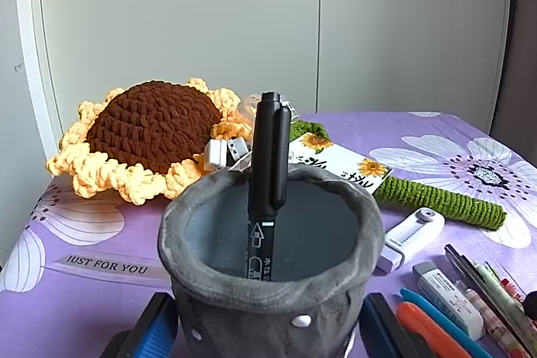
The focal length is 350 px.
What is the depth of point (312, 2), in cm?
57.8
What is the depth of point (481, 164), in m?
0.368
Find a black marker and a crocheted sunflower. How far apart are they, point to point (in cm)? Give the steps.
Black marker: at (272, 117), depth ~ 10.6 cm
Crocheted sunflower: at (139, 143), depth ~ 27.1 cm
Difference across the image ~ 11.4 cm
Depth difference = 27.1 - 10.6 = 16.5 cm
Distance = sqrt(difference across the image**2 + depth difference**2) = sqrt(11.4**2 + 16.5**2) = 20.1 cm
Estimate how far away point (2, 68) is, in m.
0.435
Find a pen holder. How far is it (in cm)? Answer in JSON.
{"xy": [269, 346], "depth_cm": 9.2}
